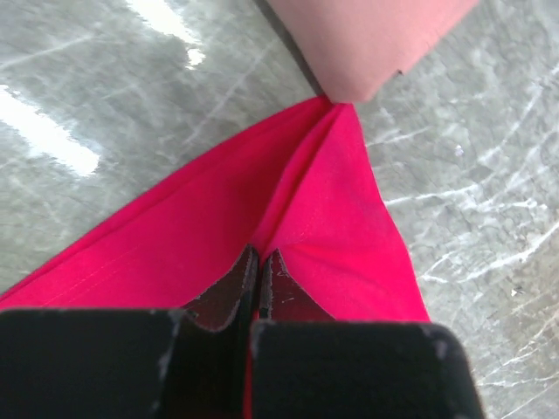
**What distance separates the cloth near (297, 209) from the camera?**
around 18.3 cm

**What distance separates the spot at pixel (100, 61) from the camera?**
around 15.0 cm

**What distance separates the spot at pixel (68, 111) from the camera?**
around 15.3 cm

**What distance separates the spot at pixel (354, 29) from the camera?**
around 13.8 cm

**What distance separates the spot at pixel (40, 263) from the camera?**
around 17.4 cm

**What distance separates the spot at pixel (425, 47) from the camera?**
around 14.8 cm

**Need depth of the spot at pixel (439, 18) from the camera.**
around 14.4 cm

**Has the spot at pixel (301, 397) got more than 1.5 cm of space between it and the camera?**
yes

